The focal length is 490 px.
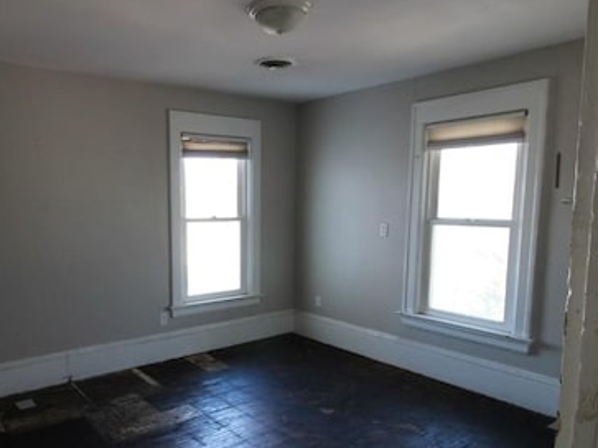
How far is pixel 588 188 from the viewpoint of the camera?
0.65 m

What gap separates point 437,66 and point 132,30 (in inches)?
85.0

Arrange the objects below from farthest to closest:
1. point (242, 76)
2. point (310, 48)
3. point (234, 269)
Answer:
point (234, 269)
point (242, 76)
point (310, 48)

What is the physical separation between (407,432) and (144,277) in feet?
7.65

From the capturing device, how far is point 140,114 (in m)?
3.91

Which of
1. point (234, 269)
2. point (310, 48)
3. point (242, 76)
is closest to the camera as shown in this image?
point (310, 48)

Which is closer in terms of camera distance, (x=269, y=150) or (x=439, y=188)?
(x=439, y=188)

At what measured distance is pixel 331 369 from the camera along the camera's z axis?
4.09m

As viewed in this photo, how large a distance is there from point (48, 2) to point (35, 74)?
1.26 meters

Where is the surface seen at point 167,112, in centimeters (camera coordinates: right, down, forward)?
(-111, -91, 405)

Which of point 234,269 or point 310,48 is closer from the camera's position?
point 310,48

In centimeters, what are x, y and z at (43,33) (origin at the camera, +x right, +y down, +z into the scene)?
(-144, -106, 268)

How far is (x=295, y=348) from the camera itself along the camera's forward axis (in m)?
4.64

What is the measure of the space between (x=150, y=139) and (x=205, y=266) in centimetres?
124

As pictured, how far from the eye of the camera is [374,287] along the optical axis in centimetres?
442

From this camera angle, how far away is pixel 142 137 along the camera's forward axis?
392 cm

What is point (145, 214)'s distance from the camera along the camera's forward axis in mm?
3951

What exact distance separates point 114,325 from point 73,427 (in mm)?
1093

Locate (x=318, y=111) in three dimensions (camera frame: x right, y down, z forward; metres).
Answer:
(0.15, -1.05, 4.87)

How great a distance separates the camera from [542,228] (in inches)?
136

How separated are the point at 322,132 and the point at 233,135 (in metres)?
0.87

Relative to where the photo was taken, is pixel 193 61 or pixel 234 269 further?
pixel 234 269

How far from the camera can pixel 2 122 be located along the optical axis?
126 inches
